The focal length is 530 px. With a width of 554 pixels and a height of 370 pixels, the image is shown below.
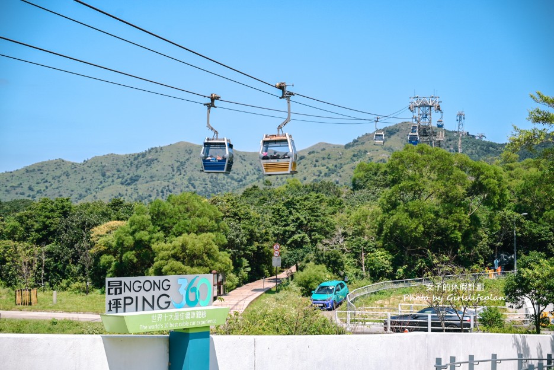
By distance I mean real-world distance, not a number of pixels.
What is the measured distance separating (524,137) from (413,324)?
27.4 ft

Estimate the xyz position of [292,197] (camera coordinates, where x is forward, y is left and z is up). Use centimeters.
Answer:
(4062, -123, -98)

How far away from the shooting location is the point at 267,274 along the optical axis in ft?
148

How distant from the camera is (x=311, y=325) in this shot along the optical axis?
15.7 metres

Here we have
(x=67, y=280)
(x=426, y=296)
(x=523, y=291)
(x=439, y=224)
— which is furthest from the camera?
(x=67, y=280)

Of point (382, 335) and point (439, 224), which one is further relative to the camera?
point (439, 224)

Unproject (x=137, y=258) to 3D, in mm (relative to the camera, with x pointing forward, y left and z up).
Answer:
(37656, 9912, -5209)

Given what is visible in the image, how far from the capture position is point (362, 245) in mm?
37812

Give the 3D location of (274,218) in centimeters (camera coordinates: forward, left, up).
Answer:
(4069, 23, -257)

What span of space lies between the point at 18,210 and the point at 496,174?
60.5 metres

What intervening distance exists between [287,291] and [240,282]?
10.6 metres

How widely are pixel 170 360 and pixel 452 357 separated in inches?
212

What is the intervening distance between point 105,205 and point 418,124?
38.1 m

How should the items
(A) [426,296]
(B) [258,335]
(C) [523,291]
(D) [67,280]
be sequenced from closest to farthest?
1. (B) [258,335]
2. (C) [523,291]
3. (A) [426,296]
4. (D) [67,280]

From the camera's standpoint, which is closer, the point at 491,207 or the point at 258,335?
the point at 258,335

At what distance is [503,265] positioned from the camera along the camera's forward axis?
4162cm

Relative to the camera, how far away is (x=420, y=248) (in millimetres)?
36688

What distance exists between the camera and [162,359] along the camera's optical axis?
30.3ft

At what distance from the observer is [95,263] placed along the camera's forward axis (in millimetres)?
43031

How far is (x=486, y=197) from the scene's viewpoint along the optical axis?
38219 mm

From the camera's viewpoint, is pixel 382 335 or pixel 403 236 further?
pixel 403 236

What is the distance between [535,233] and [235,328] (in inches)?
1274

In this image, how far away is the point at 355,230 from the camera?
1566 inches
